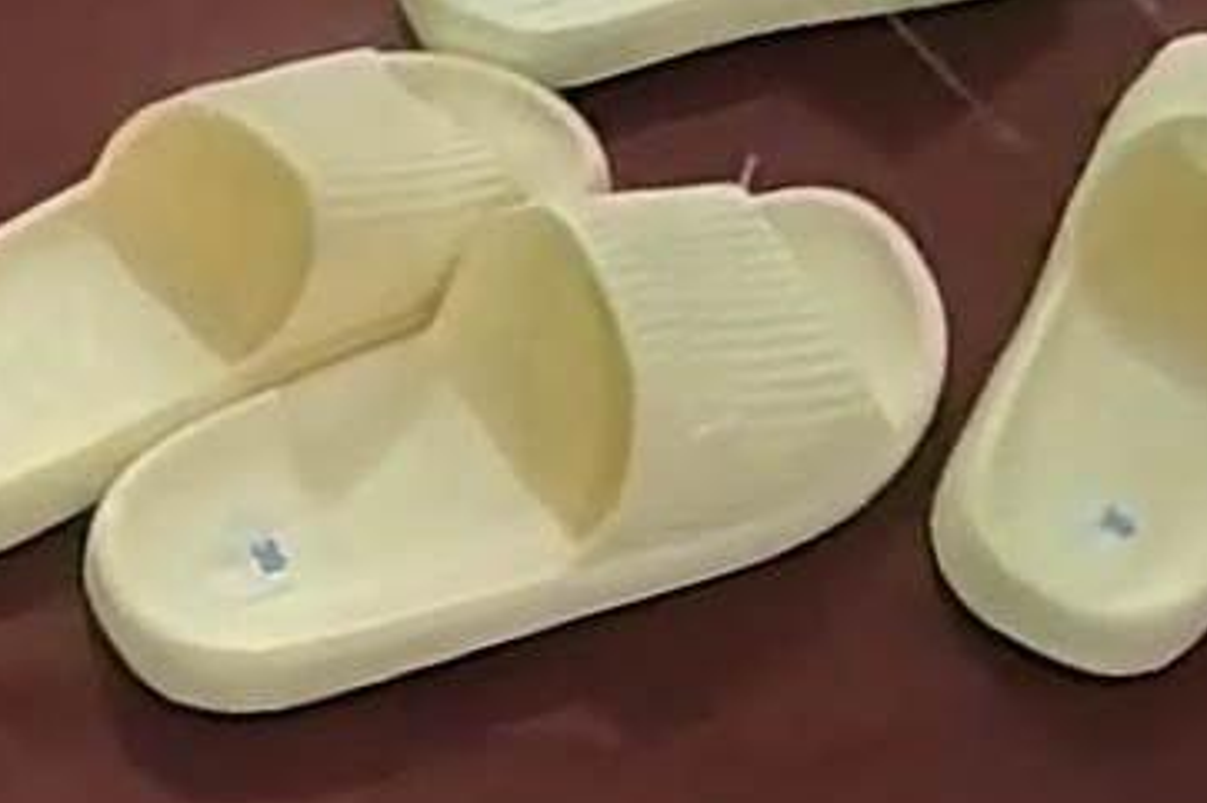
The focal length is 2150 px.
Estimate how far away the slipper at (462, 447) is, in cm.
58.7
